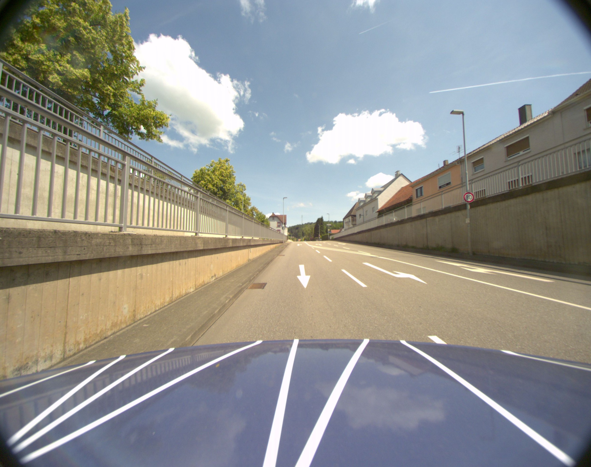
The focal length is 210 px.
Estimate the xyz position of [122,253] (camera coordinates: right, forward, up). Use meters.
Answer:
(-2.56, 3.06, -0.26)

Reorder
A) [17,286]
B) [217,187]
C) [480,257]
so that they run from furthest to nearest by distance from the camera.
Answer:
1. [217,187]
2. [480,257]
3. [17,286]

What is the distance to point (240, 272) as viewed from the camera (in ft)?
29.3

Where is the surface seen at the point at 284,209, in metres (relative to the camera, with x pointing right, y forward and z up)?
(-2.20, 36.72, 4.57)

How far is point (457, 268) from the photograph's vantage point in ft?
29.1

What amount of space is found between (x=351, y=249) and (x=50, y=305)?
20.0m

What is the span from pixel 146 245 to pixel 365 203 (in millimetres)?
48506

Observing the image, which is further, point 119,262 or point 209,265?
point 209,265

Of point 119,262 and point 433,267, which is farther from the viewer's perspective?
point 433,267

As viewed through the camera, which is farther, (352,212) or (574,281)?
(352,212)

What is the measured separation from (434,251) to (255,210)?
126ft

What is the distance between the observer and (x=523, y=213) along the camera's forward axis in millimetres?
9106

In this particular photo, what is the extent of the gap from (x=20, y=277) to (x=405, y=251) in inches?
744

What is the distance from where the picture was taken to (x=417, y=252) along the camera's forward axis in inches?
599

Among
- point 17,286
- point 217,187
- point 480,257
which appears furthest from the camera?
point 217,187

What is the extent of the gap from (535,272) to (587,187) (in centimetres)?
324

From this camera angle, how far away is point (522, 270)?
8.00 meters

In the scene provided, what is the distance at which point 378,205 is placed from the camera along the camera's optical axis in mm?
41748

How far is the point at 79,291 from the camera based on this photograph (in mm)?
2555

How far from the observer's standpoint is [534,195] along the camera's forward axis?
856 centimetres

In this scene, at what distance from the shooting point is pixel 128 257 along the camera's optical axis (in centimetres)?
317

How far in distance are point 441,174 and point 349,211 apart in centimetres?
4087

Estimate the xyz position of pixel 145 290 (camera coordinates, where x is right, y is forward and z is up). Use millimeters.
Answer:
(-2655, 3655, -956)
